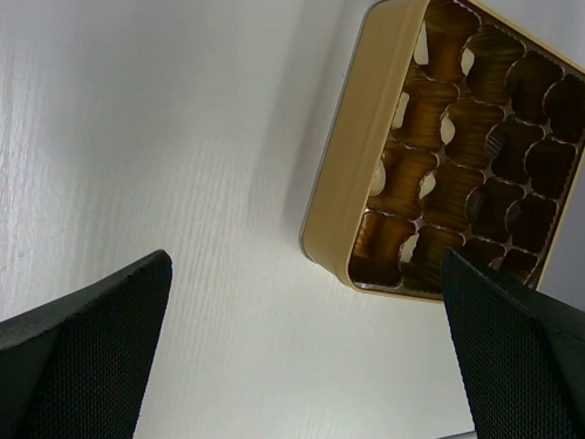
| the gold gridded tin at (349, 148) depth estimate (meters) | 0.275 |
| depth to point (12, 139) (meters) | 0.223 |
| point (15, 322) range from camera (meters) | 0.092 |
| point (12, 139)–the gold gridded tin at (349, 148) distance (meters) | 0.178 |
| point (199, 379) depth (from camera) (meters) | 0.304 |
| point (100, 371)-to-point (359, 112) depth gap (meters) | 0.170 |
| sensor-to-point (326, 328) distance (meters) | 0.338 |
